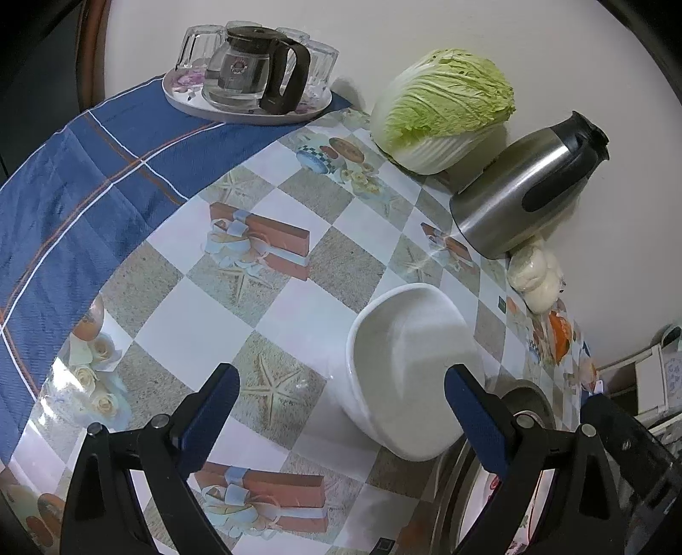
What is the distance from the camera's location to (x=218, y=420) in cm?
8.3

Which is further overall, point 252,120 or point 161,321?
point 252,120

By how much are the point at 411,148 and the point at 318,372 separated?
29.3 centimetres

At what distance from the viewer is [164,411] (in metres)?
0.13

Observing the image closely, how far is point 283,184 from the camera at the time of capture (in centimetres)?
24.1

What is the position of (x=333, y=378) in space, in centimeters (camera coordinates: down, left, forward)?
(6.4, 0.5, 19.1)

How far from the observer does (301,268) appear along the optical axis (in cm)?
21.4

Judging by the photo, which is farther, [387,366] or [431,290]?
[387,366]

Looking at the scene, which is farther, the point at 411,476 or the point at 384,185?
the point at 384,185

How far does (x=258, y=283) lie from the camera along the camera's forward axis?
0.635 feet

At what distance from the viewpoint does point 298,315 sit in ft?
0.65

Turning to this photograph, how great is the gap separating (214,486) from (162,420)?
0.11 meters

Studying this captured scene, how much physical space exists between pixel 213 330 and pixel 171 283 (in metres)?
0.05

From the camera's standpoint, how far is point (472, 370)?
17.9cm

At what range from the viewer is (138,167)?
177mm

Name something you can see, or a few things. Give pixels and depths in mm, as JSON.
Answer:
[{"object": "white bowl", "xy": [409, 376], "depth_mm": 216}, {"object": "table", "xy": [273, 273], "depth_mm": 202}]

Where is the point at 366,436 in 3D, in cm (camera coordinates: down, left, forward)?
(11.2, -2.0, 18.2)

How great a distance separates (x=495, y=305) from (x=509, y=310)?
4.2 centimetres
